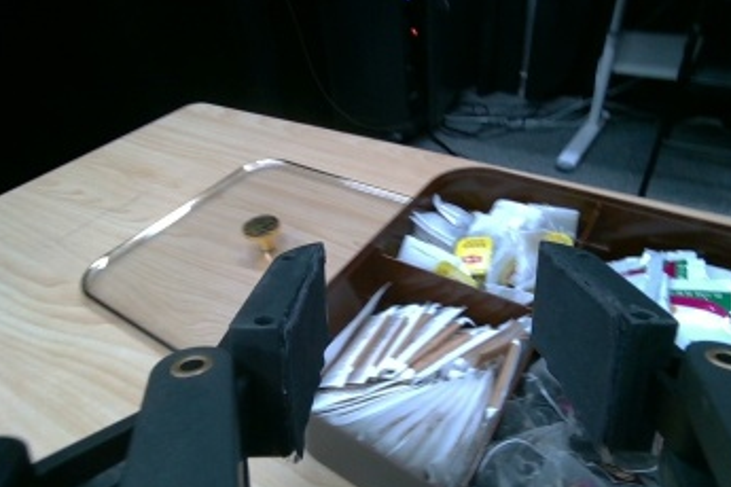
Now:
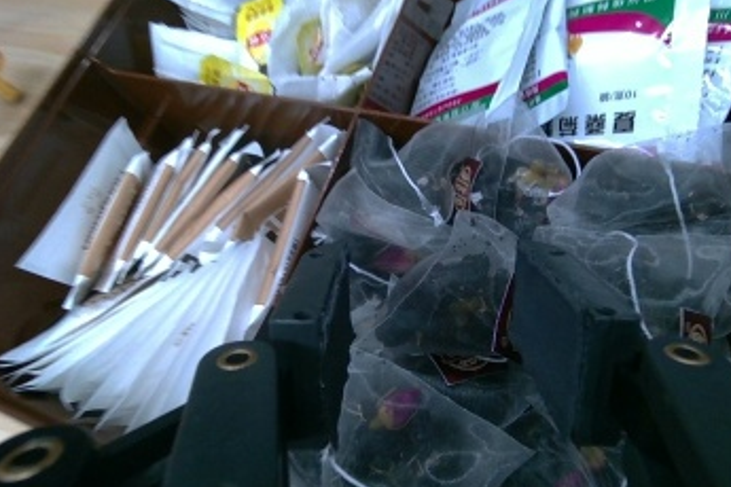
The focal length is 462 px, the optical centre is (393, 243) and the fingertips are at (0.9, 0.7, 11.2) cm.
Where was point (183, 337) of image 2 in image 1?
[436, 419]
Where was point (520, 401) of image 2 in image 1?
out of view
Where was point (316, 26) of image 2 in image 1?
[514, 262]
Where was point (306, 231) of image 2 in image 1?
[519, 372]
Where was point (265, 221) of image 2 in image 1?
[490, 361]
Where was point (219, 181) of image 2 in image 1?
[448, 333]
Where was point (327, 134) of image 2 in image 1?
[530, 322]
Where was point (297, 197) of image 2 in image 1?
[512, 353]
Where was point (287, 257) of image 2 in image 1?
[508, 385]
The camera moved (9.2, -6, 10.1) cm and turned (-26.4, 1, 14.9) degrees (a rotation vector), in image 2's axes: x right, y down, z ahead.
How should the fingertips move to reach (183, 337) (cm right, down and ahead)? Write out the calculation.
Match in image 1: (436, 419)
Lens distortion: small
With the camera's turn undone = (436, 419) rotated by (26.4, -1, -14.9) degrees = (440, 186)
Parallax in x = 440 - 183 = 257 px
Pixels from centre = 440 - 393 = 47 px
Depth = (focal length * move right - pixels from centre * move ahead) / parallax = (462 * 9.2 - 47 * 10.1) / 257 = (4250.4 - 474.7) / 257 = 3775.7 / 257 = 14.7 cm
Right of the camera = (x - centre x) * depth / focal length = (183 - 393) * 14.7 / 462 = -6.7 cm
Down from the camera = (y - centre y) * depth / focal length = (337 - 243) * 14.7 / 462 = 3.0 cm
From the fingertips = (right, down, depth) - fingertips = (-6.7, 3.0, 14.7) - (0.9, 0.7, 11.2) = (-7.6, 2.3, 3.5) cm
Would closing now pinch that exact spot? no
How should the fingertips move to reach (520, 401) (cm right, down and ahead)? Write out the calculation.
Match in image 1: out of view, so can't triangulate
Estimated depth: about 12.4 cm
Right of the camera = (x - centre x) * depth / focal length = (520 - 393) * 12.4 / 462 = 3.4 cm
Down from the camera = (y - centre y) * depth / focal length = (401 - 243) * 12.4 / 462 = 4.2 cm
From the fingertips = (right, down, depth) - fingertips = (3.4, 4.2, 12.4) - (0.9, 0.7, 11.2) = (2.5, 3.5, 1.2) cm
Would closing now pinch that exact spot? no
